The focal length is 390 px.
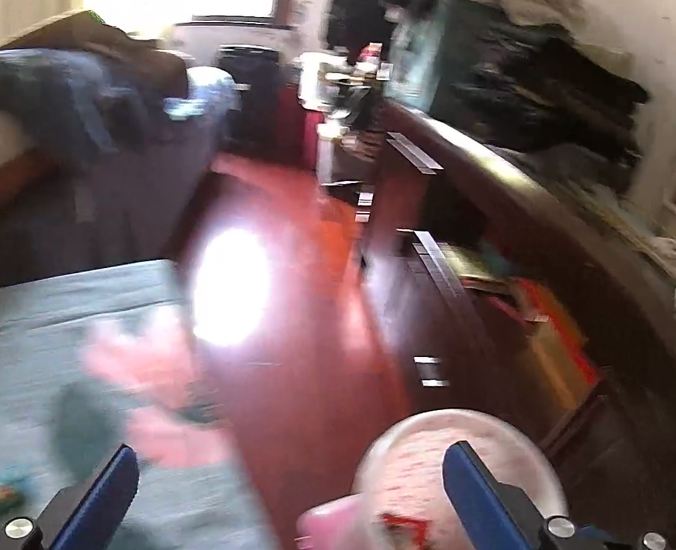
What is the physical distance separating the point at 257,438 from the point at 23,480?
2.226 ft

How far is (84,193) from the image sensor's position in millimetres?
454

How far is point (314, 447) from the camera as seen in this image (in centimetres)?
79.2

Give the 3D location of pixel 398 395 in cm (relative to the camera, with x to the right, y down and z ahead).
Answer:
(16.4, 31.2, 97.6)

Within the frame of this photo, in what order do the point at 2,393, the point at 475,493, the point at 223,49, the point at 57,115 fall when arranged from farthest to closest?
the point at 223,49 → the point at 57,115 → the point at 2,393 → the point at 475,493

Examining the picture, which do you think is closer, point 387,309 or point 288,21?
point 387,309

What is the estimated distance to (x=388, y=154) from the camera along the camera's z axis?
1.195 m

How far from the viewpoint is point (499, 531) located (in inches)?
2.73

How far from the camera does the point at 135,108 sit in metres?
0.626

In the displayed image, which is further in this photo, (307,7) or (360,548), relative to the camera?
(307,7)

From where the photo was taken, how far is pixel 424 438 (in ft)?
1.264

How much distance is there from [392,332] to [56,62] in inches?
38.43

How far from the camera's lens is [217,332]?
40.67 inches

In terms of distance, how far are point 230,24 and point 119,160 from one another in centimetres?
245.3

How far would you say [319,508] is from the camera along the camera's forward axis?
20.24 inches

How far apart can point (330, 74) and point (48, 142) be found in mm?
1933

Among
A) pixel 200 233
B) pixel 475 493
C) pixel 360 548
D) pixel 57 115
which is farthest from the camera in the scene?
pixel 200 233

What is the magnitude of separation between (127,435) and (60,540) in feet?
0.566

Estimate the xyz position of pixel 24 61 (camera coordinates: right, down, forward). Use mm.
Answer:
(-376, -300, 314)

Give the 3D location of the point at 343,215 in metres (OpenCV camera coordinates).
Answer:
(0.031, -0.292, 1.882)

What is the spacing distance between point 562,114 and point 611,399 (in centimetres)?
43.5

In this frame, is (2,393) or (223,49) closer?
(2,393)

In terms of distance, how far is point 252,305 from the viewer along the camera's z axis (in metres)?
1.172
